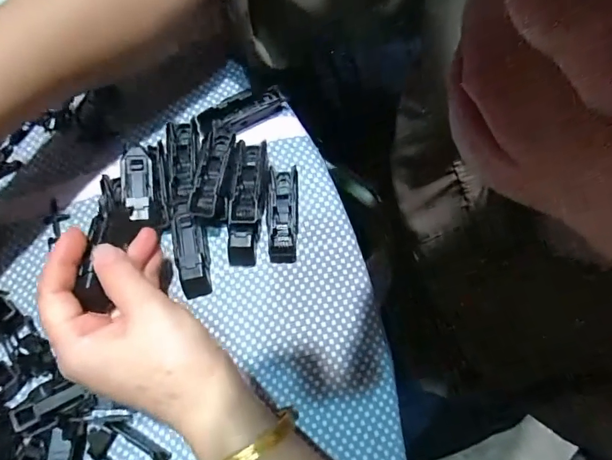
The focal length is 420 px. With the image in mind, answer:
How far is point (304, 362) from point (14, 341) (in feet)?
0.637

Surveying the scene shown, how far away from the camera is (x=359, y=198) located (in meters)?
0.596

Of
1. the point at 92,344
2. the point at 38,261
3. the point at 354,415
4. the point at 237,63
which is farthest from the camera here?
the point at 237,63

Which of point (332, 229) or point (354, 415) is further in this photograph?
point (332, 229)

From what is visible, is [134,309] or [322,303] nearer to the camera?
[134,309]

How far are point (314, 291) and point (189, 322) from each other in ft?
0.328

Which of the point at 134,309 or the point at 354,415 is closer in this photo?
the point at 134,309

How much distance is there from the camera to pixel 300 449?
0.230 m

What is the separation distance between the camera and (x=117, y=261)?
219 mm

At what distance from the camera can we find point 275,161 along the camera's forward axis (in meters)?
0.314

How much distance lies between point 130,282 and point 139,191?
0.092 meters

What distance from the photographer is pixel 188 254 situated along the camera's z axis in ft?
0.920

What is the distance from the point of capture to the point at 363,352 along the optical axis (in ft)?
0.899

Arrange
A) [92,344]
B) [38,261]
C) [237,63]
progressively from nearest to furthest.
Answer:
1. [92,344]
2. [38,261]
3. [237,63]

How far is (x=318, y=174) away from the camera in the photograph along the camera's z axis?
0.311m

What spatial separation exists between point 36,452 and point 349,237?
0.228 m

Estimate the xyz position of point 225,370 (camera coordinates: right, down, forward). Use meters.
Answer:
(-0.039, 0.069, 0.205)

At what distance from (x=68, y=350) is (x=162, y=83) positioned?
0.697ft

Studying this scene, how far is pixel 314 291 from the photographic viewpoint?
28.5cm

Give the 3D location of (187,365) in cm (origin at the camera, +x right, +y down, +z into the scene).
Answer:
(-5.5, 6.3, 19.6)

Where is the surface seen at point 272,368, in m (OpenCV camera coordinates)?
(-0.022, 0.090, 0.272)

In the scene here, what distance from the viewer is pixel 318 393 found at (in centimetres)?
26.8

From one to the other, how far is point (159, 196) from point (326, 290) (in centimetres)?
13.4
